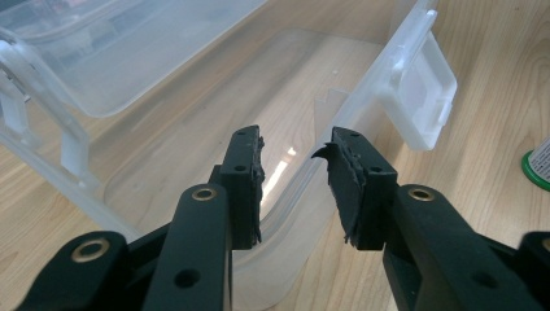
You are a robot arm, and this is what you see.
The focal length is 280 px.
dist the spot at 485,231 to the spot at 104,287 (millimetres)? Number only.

212

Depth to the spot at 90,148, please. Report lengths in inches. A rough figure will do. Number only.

11

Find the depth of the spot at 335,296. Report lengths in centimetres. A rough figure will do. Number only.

17

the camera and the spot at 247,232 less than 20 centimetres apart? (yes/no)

Yes

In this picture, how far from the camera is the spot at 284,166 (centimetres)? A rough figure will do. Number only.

23

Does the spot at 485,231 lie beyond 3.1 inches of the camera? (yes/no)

Yes

